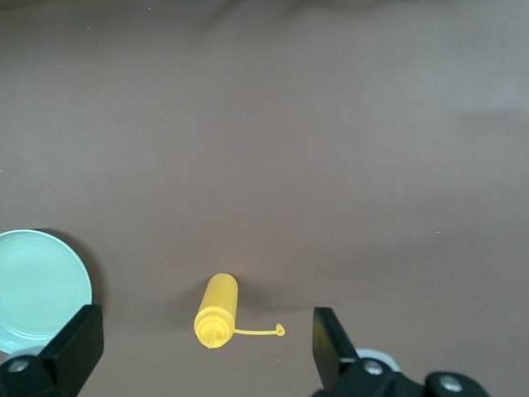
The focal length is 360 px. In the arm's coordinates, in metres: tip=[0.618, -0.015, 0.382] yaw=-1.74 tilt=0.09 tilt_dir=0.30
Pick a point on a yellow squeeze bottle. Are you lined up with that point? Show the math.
Yellow squeeze bottle: at (215, 328)
Going straight down, the gripper lands at: (236, 215)
Gap right in the image ≈ -0.020 m
Gap up in the image ≈ -0.112 m
Image right, in the arm's axes = (cos(yaw), sin(yaw)) = (cos(-1.74), sin(-1.74)) = (-0.168, -0.986)
Image up, in the arm's axes = (-sin(yaw), cos(yaw)) = (0.986, -0.168)
Move = gap right * image right + gap up * image up = -0.020 * (-0.168, -0.986) + (-0.112) * (0.986, -0.168) = (-0.107, 0.039) m
Goal = tip + move = (0.618, -0.015) + (-0.107, 0.039) = (0.511, 0.024) m
Length of the move = sqrt((-0.107)^2 + 0.039^2) = 0.114 m
Lined up (within 0.02 m)? 0.114 >= 0.02, so no
